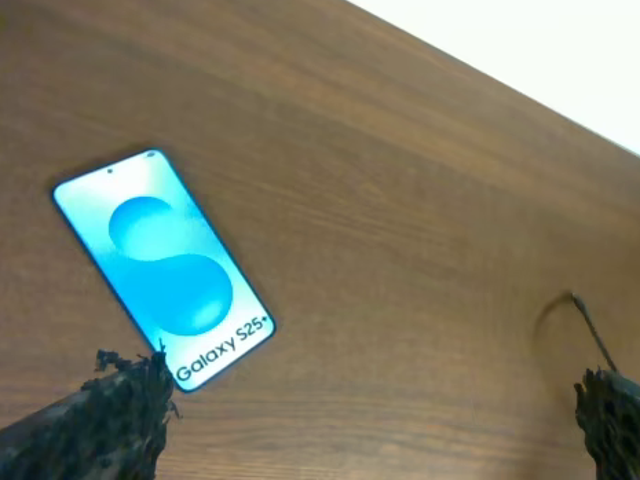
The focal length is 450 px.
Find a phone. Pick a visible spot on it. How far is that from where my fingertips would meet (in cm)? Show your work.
Where the fingertips would meet: pixel (379, 391), depth ≈ 9.5 cm
Phone: pixel (130, 209), depth ≈ 29.9 cm
Ahead = object depth - fingertip depth = 29.9 - 9.5 = 20.4 cm
Right of the fingertips ≈ -16.9 cm
Down from the fingertips ≈ -5.0 cm
Straight-line distance = sqrt(ahead^2 + right^2 + down^2) = sqrt(20.4^2 + (-16.9)^2 + (-5.0)^2) = 27.0 cm
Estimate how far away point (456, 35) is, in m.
0.489
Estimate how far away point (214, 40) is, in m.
0.374
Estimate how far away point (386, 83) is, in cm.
45.5
